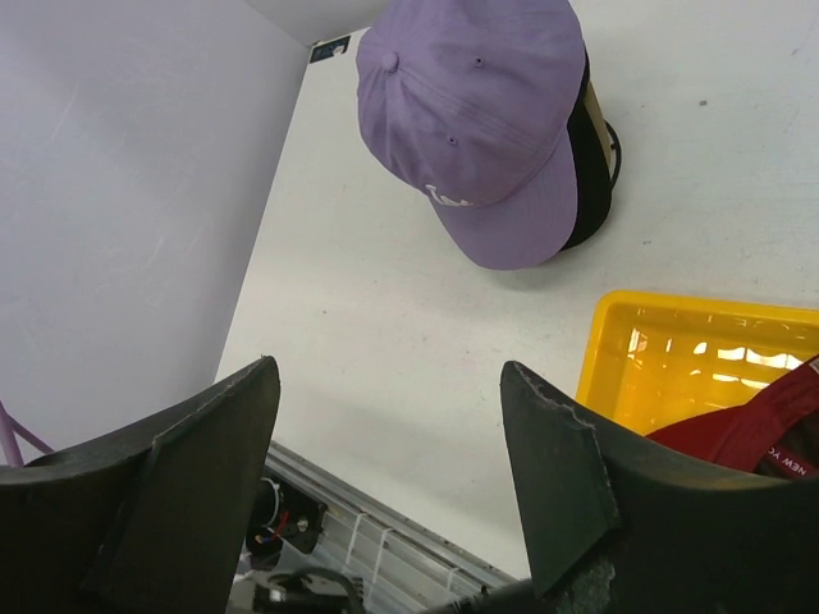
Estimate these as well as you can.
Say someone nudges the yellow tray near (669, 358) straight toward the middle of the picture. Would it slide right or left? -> left
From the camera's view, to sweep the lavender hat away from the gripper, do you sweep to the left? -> no
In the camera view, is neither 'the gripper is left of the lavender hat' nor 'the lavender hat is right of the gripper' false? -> yes
